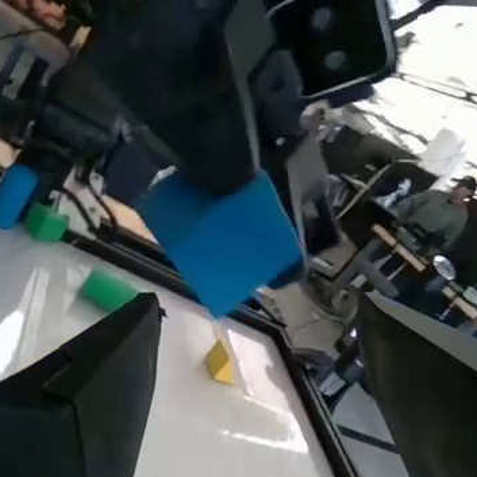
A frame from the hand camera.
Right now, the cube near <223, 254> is 0.9 inches from the gripper tips.
